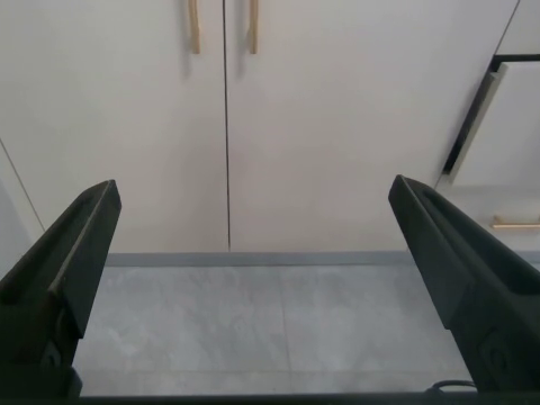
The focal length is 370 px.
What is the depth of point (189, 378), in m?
0.77
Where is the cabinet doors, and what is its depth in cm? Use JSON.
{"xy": [322, 113], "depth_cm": 61.1}
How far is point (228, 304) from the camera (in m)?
0.90
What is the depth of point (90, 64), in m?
0.55
